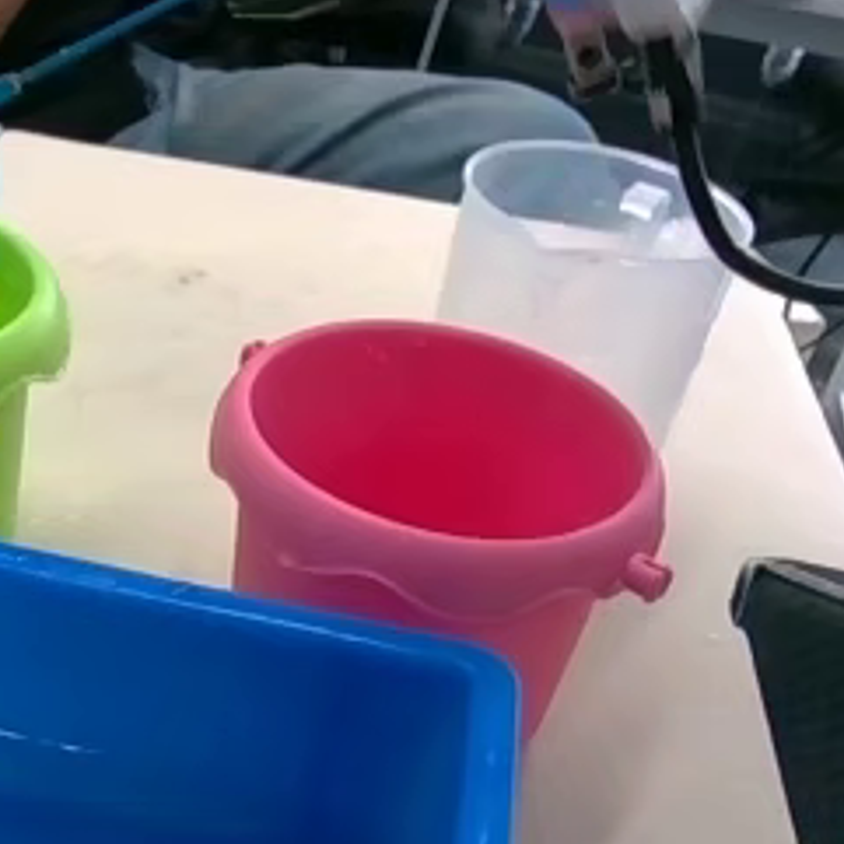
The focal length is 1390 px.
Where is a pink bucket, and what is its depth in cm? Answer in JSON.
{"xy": [404, 432], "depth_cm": 40.7}
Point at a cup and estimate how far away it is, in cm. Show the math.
Pixel: (572, 295)
Endpoints: (456, 223), (709, 324)
Size in the image = √((709 − 456)² + (324 − 223)²) = 272 px
True size ≈ 9.3 cm
Distance = focal length × true size ÷ size in the image = 1390 × 9.3 ÷ 272 = 47.5 cm
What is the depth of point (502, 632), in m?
0.330
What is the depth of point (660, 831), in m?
0.368
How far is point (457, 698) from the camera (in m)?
0.307
